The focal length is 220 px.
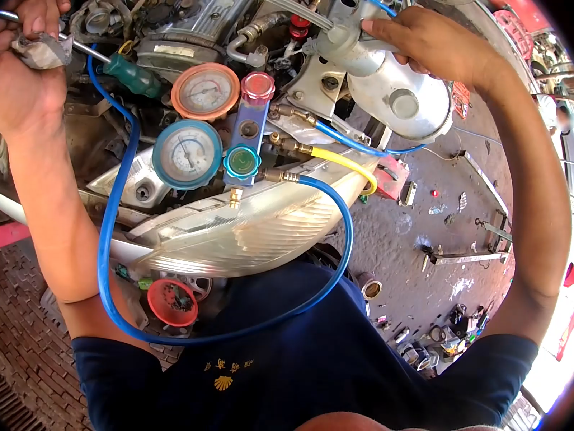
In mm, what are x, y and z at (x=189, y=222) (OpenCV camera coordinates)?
(-121, 9, 256)

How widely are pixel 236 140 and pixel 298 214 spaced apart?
0.125 metres

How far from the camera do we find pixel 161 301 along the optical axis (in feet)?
4.133

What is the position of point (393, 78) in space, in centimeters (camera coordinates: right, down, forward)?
(14.3, -17.7, 22.4)

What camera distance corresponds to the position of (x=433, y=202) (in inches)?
62.14

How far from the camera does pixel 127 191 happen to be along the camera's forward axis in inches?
9.63

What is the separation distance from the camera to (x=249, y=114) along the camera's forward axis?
0.756ft

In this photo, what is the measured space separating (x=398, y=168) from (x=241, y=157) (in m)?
1.243

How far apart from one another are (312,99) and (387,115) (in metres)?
0.114

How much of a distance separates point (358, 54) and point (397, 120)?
0.132m

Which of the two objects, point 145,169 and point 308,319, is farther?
point 308,319

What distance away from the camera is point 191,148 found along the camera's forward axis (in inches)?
8.88

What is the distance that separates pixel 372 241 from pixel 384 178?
21.35 inches

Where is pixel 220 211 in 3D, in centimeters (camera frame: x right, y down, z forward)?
(-8.4, -0.5, 27.1)

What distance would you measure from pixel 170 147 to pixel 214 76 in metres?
0.104

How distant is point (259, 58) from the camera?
268mm

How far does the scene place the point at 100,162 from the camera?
331 millimetres

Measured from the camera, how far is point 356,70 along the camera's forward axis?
0.218m

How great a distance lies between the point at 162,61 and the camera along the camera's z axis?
0.279 meters
